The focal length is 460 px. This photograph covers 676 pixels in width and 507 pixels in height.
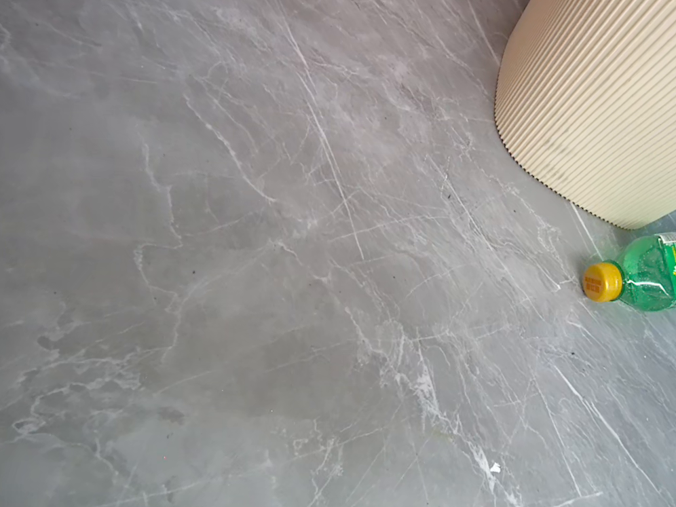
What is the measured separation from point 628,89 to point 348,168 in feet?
0.660

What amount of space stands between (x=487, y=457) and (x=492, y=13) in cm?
41.3

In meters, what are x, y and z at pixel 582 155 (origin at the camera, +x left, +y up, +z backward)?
(-0.196, 0.075, -0.342)

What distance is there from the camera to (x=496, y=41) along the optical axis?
457mm

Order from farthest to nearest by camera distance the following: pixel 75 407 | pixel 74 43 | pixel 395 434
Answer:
pixel 74 43 → pixel 395 434 → pixel 75 407

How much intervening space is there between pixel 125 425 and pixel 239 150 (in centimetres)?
16.7

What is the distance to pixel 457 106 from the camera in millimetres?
401

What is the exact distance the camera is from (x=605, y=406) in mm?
313

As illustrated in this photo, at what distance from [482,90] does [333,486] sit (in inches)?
13.40

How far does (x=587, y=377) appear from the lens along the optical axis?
1.050 ft

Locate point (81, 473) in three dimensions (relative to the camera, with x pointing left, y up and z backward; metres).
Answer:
(0.113, -0.096, -0.235)

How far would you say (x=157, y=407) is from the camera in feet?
0.828

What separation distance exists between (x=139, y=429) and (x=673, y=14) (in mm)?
359

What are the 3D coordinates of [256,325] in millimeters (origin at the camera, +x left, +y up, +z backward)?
(44, -40, -281)

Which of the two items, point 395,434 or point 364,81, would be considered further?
point 364,81

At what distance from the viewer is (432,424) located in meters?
0.278

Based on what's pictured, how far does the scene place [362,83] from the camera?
382 mm

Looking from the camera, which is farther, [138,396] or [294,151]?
[294,151]

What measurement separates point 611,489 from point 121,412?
31.4 centimetres

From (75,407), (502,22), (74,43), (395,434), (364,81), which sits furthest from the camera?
(502,22)

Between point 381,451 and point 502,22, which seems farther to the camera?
point 502,22

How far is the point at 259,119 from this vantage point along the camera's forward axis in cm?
34.2

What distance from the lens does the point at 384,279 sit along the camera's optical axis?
1.028ft
